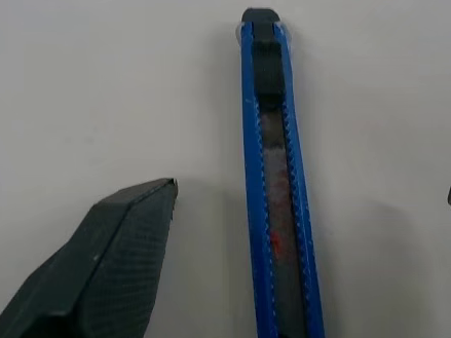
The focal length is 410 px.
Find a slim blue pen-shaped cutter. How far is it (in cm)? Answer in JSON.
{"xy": [288, 300], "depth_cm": 8.9}
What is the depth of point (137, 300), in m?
0.07
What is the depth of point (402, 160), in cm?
11.6
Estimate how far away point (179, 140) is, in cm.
11.3
